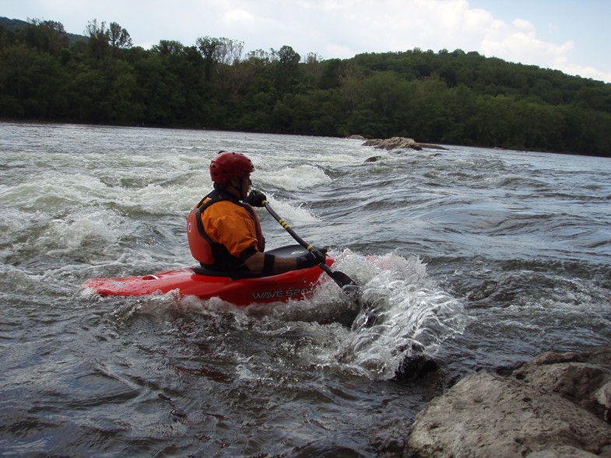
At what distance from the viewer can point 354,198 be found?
12117mm

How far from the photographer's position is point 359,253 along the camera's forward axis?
22.9 feet

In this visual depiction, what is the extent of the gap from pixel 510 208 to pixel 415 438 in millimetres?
8867

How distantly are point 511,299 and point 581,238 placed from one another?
3.56 meters

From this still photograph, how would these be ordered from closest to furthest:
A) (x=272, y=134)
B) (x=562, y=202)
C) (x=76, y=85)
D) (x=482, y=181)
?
(x=562, y=202) < (x=482, y=181) < (x=76, y=85) < (x=272, y=134)

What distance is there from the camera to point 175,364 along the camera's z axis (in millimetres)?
3518

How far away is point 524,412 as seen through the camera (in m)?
2.37

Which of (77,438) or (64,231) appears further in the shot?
(64,231)

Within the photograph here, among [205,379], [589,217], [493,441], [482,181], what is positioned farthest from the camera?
[482,181]

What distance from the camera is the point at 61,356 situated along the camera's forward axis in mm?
3500

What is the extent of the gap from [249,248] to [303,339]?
2.94 ft

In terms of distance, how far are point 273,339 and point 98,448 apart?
1757 millimetres

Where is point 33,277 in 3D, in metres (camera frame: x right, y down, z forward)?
(-2.81, 0.50, 5.28)

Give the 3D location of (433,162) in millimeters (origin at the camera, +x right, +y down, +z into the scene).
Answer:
(5853, -3069, 23438)

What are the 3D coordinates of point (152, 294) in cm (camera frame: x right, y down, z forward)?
(-139, 60, 465)

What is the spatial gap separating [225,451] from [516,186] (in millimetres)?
13943

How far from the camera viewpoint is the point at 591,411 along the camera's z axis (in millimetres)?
2582

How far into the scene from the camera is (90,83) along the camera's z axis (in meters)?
61.0

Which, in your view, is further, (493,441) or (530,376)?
(530,376)

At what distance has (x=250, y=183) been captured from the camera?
4758 mm

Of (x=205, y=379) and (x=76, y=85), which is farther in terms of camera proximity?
(x=76, y=85)

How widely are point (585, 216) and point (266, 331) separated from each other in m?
8.09

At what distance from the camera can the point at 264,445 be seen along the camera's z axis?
8.66 ft
